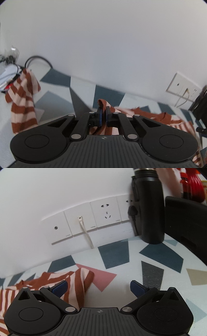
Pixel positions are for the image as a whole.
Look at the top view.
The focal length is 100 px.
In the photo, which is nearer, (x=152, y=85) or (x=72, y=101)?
(x=72, y=101)

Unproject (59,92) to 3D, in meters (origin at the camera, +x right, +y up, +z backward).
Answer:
(-0.128, -0.020, -0.254)

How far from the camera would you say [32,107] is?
15.1 cm

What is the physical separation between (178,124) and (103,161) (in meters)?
0.38

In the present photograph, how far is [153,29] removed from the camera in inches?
9.84

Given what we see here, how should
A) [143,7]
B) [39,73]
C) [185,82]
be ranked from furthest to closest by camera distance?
1. [185,82]
2. [39,73]
3. [143,7]

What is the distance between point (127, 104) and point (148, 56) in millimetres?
179

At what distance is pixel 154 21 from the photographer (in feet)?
0.77

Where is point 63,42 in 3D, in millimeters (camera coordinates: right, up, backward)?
(-137, 143, -284)

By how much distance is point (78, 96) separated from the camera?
265 mm

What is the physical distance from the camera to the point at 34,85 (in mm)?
201

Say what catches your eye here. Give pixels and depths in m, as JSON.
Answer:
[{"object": "patterned tablecloth", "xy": [82, 90], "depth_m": 0.295}, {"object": "rust-and-pink striped sweater", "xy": [148, 113], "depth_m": 0.279}]

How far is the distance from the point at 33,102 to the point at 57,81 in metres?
0.12

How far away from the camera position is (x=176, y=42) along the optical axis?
258 mm

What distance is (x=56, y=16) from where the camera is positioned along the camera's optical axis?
0.772 feet

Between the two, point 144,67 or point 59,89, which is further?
point 144,67

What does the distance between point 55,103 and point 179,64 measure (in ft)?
1.50

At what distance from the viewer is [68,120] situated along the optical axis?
82 mm
